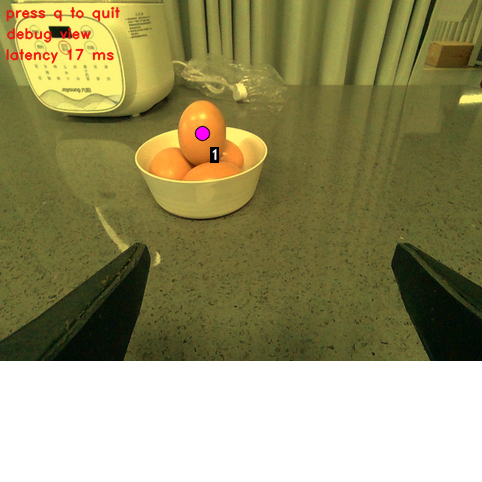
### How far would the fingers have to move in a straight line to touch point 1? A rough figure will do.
Around 7 inches.

